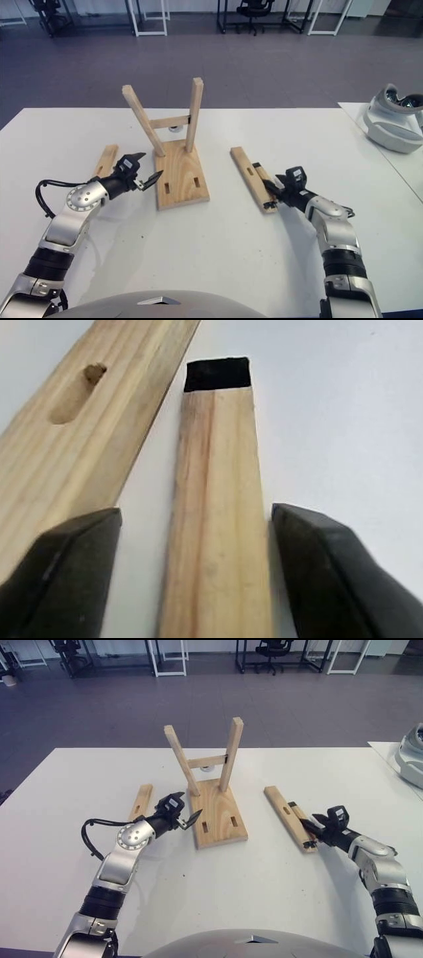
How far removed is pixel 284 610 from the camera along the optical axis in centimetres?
8.6

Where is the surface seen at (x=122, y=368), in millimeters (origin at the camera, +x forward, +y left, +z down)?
(123, 35, -43)

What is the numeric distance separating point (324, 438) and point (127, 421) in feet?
0.24

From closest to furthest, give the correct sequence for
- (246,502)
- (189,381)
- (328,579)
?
(328,579), (246,502), (189,381)

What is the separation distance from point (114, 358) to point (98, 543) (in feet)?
0.26

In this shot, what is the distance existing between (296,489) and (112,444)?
0.07m

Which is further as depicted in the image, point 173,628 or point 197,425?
point 197,425

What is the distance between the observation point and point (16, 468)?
10.0cm

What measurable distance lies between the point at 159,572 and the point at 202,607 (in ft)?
0.08

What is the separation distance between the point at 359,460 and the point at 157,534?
0.08 meters

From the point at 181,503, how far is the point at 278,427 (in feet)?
0.18

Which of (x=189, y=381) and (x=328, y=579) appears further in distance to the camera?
(x=189, y=381)

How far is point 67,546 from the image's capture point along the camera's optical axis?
0.232ft

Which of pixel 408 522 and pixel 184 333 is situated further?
pixel 184 333

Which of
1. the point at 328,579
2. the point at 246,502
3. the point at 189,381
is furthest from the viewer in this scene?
the point at 189,381

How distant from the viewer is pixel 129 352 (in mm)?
129

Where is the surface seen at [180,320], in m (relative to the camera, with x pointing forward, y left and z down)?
(0.152, 0.015, -0.076)

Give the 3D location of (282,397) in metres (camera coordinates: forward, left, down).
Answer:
(0.135, -0.030, -0.034)

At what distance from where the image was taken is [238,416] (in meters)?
0.12

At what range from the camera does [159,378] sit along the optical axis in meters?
0.13

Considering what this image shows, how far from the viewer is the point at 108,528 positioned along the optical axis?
3.55 inches

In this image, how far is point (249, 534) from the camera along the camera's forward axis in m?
0.09

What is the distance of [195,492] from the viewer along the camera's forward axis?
0.321 feet
